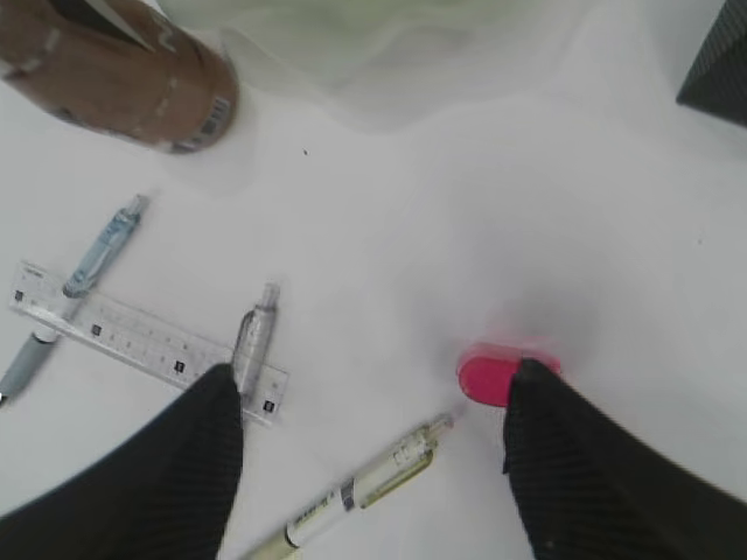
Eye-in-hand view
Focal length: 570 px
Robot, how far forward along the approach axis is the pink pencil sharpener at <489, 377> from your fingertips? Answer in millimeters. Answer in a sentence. Along the tool axis, the pink pencil sharpener at <489, 377> sits beyond the tool tip by 84 millimeters.
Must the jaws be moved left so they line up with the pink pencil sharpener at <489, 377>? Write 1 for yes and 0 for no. 0
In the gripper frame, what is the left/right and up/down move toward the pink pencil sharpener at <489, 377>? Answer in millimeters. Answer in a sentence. To center the pink pencil sharpener at <489, 377> on the tool axis, the gripper moves 48 millimeters right and 62 millimeters down.
